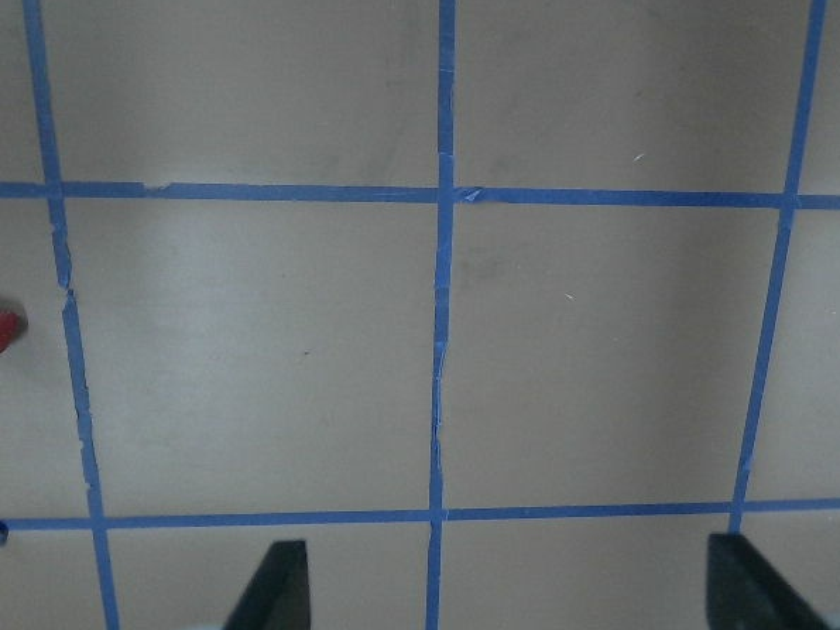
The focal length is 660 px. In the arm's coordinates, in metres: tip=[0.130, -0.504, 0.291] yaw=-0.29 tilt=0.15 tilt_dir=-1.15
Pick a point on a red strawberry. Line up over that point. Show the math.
Red strawberry: pixel (7, 319)
Going straight down, the gripper lands at: (433, 310)
Error right in the picture ≈ -0.271 m
Error up in the picture ≈ 0.008 m
Picture right, in the arm's axes = (cos(yaw), sin(yaw)) = (cos(-0.29), sin(-0.29)) = (0.958, -0.286)
Picture up, in the arm's axes = (-sin(yaw), cos(yaw)) = (0.286, 0.958)
Move = error right × picture right + error up × picture up = -0.271 × (0.958, -0.286) + 0.008 × (0.286, 0.958) = (-0.257, 0.085) m
New position = tip + move = (0.130, -0.504) + (-0.257, 0.085) = (-0.127, -0.419) m
Distance to move = √((-0.257)² + 0.085²) = 0.271 m
Lined up already (within 0.02 m)? 0.271 ≥ 0.02, so no
